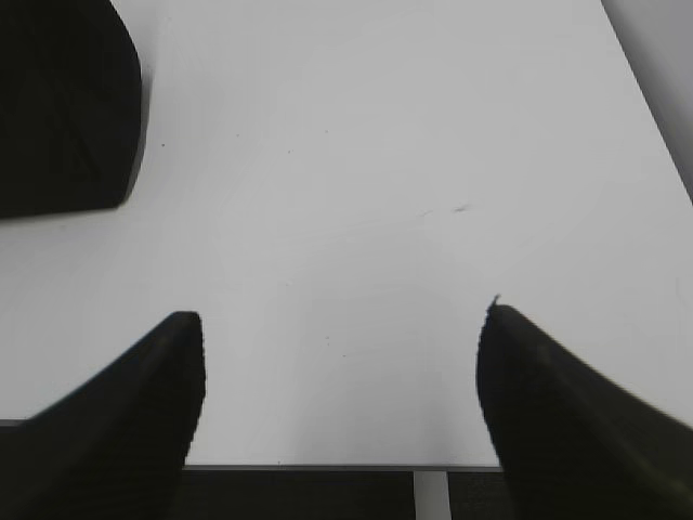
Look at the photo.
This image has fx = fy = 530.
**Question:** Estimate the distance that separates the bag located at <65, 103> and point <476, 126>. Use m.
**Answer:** 0.297 metres

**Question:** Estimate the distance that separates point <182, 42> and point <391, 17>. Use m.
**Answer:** 0.197 metres

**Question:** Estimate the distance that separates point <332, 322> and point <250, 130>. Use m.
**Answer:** 0.182 metres

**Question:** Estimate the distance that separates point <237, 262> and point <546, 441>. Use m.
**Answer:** 0.300 metres

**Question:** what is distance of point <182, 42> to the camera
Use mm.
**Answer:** 491 millimetres

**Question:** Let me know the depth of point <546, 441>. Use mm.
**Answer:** 89 millimetres

